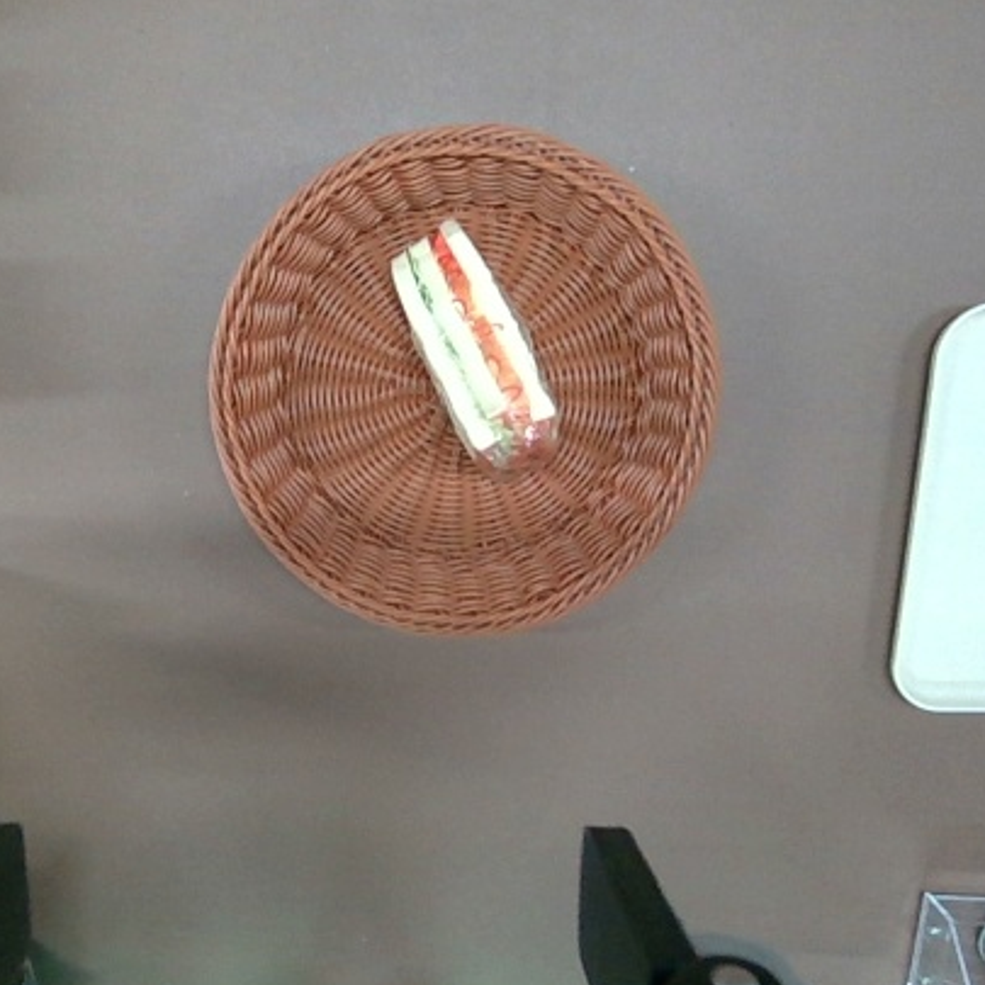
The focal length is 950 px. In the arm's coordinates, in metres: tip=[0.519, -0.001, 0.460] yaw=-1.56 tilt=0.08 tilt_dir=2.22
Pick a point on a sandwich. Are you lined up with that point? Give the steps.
Sandwich: at (473, 344)
Going straight down, the gripper lands at: (401, 472)
Gap right in the image ≈ 0.041 m
Gap up in the image ≈ 0.081 m
Image right, in the arm's axes = (cos(yaw), sin(yaw)) = (cos(-1.56), sin(-1.56)) = (0.011, -1.000)
Image up, in the arm's axes = (-sin(yaw), cos(yaw)) = (1.000, 0.011)
Move = gap right × image right + gap up × image up = 0.041 × (0.011, -1.000) + 0.081 × (1.000, 0.011) = (0.081, -0.040) m
Goal = tip + move = (0.519, -0.001) + (0.081, -0.040) = (0.600, -0.041) m
Distance to move = √(0.081² + (-0.040)²) = 0.090 m
Lined up (within 0.02 m)? 0.090 ≥ 0.02, so no
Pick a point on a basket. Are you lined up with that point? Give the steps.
Basket: at (302, 456)
Going straight down, the gripper lands at: (401, 472)
Gap right in the image ≈ -0.063 m
Gap up in the image ≈ 0.011 m
Image right, in the arm's axes = (cos(yaw), sin(yaw)) = (cos(-1.56), sin(-1.56)) = (0.011, -1.000)
Image up, in the arm's axes = (-sin(yaw), cos(yaw)) = (1.000, 0.011)
Move = gap right × image right + gap up × image up = -0.063 × (0.011, -1.000) + 0.011 × (1.000, 0.011) = (0.010, 0.063) m
Goal = tip + move = (0.519, -0.001) + (0.010, 0.063) = (0.529, 0.062) m
Distance to move = √(0.010² + 0.063²) = 0.064 m
Lined up (within 0.02 m)? 0.064 ≥ 0.02, so no
